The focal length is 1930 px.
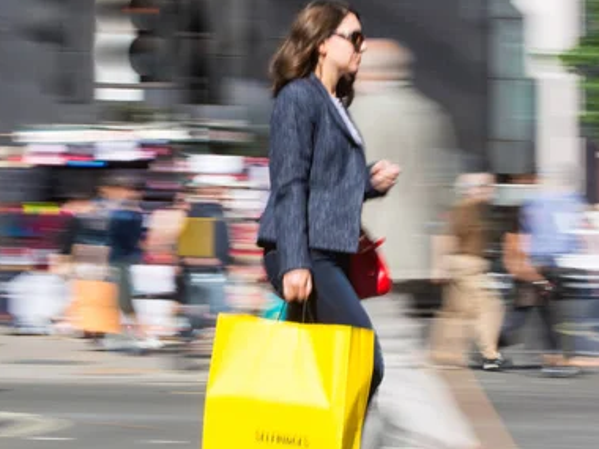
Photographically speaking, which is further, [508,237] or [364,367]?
[508,237]

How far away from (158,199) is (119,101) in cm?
660

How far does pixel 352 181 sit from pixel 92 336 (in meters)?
12.0

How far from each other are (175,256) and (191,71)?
13791 millimetres

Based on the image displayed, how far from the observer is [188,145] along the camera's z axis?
26.2 meters

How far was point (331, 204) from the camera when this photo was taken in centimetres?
585

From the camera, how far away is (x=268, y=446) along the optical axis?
18.4ft

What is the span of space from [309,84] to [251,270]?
36.7ft

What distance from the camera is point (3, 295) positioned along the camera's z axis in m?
22.3

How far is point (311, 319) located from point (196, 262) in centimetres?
1092

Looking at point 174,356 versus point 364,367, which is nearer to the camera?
point 364,367

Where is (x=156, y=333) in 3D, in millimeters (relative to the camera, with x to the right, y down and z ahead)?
(-1260, 960, 17034)

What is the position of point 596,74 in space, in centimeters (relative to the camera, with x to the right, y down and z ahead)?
(509, -256, 3311)

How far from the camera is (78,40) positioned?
106ft

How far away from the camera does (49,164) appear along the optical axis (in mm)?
26495

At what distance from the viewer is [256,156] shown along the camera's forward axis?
1002 inches

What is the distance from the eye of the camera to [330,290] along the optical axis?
19.3 ft

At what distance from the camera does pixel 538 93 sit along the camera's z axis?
38546 mm

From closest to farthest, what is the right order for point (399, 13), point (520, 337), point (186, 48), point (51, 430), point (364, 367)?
point (364, 367) → point (51, 430) → point (520, 337) → point (186, 48) → point (399, 13)

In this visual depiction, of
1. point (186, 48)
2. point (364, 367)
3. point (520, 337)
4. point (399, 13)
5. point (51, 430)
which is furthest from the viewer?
point (399, 13)

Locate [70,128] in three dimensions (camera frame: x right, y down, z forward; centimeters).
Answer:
(-331, -139, 2789)

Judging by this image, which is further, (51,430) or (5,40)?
(5,40)

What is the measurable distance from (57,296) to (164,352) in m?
4.14
